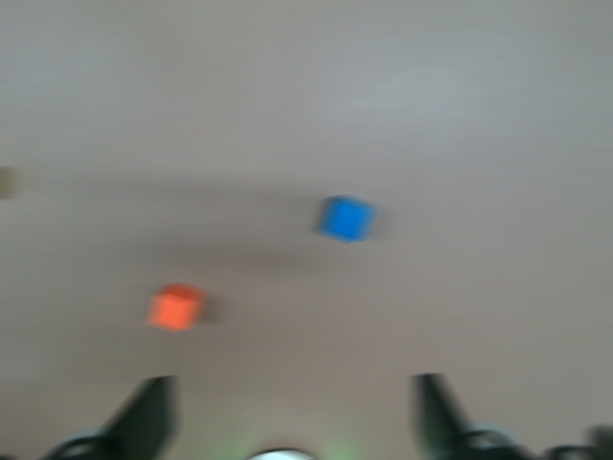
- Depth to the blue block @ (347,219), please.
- 57.5 cm
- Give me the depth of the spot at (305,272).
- 64.9 cm
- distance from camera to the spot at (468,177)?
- 59.7 cm
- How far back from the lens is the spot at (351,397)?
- 69.4 cm
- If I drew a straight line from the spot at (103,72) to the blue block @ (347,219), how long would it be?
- 40.9 cm
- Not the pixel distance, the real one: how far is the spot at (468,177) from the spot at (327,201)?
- 21.0 cm
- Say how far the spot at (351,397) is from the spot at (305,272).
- 23.4 cm
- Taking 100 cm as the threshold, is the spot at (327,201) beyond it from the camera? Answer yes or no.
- no
